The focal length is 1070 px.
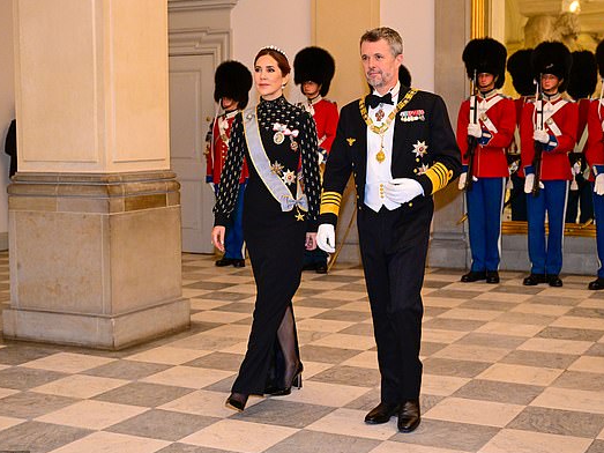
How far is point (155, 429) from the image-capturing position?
14.6 feet

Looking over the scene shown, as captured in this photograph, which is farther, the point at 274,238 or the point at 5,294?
the point at 5,294

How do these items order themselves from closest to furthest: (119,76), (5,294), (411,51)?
1. (119,76)
2. (5,294)
3. (411,51)

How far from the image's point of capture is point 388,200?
4359mm

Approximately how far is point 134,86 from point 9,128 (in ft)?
18.3

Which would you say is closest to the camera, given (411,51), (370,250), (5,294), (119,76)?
(370,250)

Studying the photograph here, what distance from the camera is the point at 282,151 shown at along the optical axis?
15.6ft

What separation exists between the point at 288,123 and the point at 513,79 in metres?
5.22

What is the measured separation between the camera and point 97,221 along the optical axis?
6.01 metres

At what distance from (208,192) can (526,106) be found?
11.7ft

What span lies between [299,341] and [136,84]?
1.78m

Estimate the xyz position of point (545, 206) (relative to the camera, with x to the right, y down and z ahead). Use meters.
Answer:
(2.01, -0.17, 8.88)

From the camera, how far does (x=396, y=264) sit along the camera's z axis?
4383mm

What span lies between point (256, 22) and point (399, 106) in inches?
250

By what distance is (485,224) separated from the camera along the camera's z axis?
8976 mm

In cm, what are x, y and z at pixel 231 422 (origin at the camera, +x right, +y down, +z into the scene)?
(-30, 84, 457)

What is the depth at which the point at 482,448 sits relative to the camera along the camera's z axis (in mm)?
4172

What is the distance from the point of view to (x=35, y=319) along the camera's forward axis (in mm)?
6281

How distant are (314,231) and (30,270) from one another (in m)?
2.23

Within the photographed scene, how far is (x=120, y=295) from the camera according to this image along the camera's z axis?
6099 mm

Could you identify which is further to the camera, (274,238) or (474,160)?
(474,160)

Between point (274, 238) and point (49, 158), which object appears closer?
point (274, 238)

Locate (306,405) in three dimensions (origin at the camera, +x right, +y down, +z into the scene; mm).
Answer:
(21, 810, 4866)
